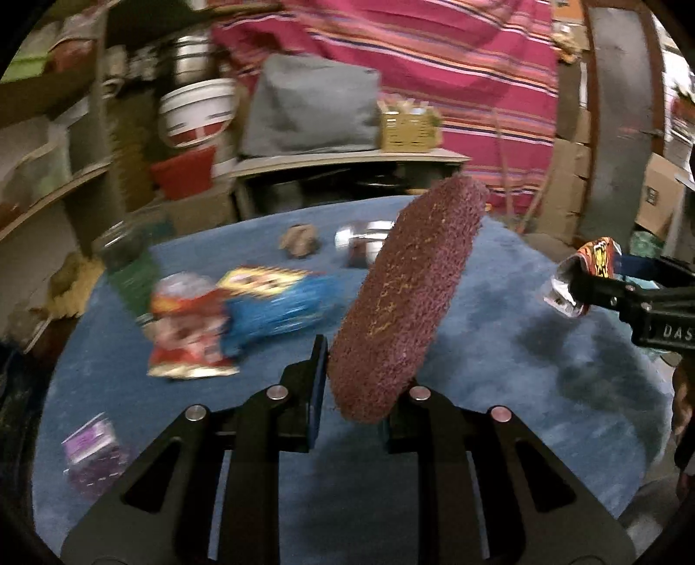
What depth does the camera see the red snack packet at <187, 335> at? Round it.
Approx. 19 cm.
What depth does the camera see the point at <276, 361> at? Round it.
Approx. 22 cm.
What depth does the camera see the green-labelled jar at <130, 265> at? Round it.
Approx. 18 cm.
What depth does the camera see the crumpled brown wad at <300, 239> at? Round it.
Approx. 34 cm.
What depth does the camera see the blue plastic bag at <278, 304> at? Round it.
Approx. 22 cm.
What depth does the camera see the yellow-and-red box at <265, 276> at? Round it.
Approx. 29 cm.
